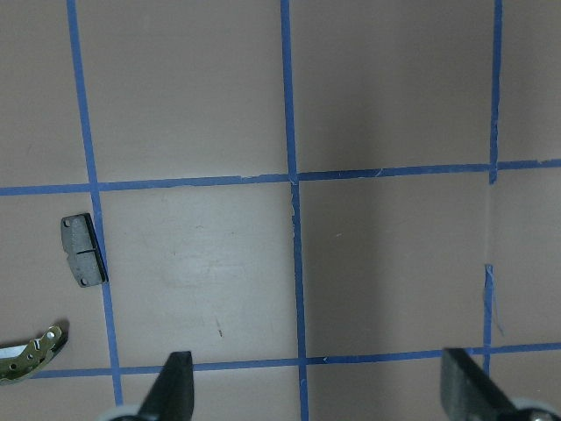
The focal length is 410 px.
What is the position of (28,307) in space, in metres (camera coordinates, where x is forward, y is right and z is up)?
(0.506, -0.318, -0.119)

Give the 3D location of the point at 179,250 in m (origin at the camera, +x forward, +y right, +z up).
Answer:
(0.499, -0.127, -0.047)

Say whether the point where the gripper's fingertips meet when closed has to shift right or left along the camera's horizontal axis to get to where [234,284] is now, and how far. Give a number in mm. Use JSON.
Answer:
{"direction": "left", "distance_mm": 73}

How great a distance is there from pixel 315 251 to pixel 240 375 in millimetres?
190

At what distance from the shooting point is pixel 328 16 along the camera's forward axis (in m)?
0.459

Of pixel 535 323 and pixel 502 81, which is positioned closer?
pixel 502 81

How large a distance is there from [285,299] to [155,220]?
7.37 inches

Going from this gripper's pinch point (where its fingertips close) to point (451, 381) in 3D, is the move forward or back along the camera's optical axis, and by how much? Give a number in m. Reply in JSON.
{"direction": "back", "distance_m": 0.025}

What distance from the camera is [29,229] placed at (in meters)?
0.491

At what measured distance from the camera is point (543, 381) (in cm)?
53.6

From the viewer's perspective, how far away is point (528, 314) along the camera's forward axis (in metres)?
0.521

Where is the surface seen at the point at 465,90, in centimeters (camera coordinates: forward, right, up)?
(47.6, 21.3, 14.2)

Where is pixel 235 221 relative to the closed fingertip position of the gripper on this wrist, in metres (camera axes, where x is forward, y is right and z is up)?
(0.335, -0.070, 0.046)

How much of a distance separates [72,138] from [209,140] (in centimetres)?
16.1

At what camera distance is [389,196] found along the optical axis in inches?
19.42

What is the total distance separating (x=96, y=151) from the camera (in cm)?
47.8

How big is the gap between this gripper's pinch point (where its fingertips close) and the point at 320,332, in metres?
0.374

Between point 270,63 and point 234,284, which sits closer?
point 270,63

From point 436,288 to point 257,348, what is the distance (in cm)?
23.9

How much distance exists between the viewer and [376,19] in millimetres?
461

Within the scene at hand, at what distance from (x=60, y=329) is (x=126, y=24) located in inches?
14.67

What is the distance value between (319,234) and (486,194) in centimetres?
21.0

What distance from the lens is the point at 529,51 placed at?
1.542ft

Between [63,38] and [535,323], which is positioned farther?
[535,323]

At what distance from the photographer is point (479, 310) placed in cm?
51.9
